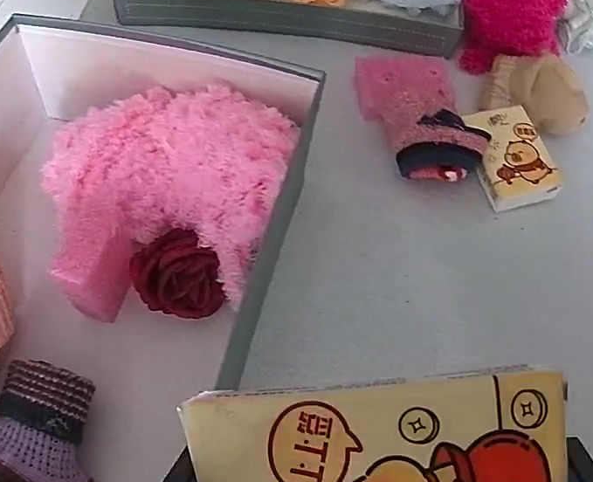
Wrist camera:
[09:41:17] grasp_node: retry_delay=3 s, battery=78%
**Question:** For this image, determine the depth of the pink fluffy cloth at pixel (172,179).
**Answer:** Depth: 297 mm.

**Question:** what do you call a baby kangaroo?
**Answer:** a joey

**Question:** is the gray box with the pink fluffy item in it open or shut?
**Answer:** It's open, with the contents visible from above.

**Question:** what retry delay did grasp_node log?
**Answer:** 3 s

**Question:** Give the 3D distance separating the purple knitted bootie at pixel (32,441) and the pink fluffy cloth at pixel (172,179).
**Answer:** The distance is about 158 mm.

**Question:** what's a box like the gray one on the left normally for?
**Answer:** storing or holding things

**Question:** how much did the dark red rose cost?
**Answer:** Can't tell the price of the rose from a photo.

